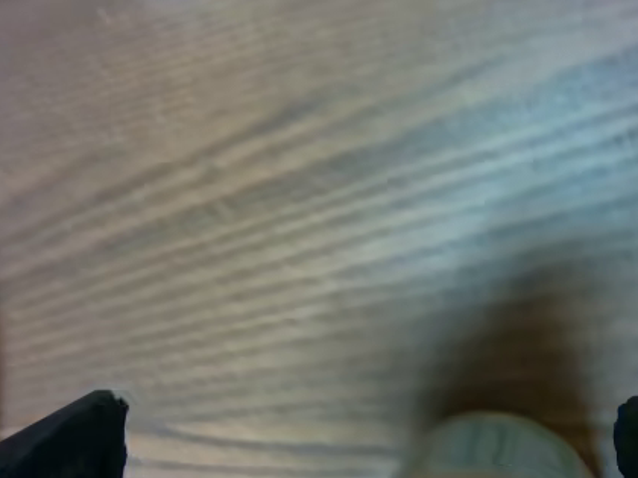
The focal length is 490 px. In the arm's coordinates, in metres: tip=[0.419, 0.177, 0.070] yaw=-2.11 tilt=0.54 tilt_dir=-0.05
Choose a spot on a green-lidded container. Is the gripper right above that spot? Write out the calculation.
Green-lidded container: at (494, 466)
Going straight down, the gripper lands at: (444, 350)
Gap right in the image ≈ 0.019 m
Gap up in the image ≈ -0.018 m
Image right, in the arm's axes = (cos(yaw), sin(yaw)) = (cos(-2.11), sin(-2.11)) = (-0.513, -0.858)
Image up, in the arm's axes = (-sin(yaw), cos(yaw)) = (0.858, -0.513)
Move = gap right × image right + gap up × image up = 0.019 × (-0.513, -0.858) + (-0.018) × (0.858, -0.513) = (-0.025, -0.007) m
Target = tip + move = (0.419, 0.177) + (-0.025, -0.007) = (0.394, 0.170) m
Distance to move = √((-0.025)² + (-0.007)²) = 0.026 m
Lined up (within 0.02 m)? 0.026 ≥ 0.02, so no
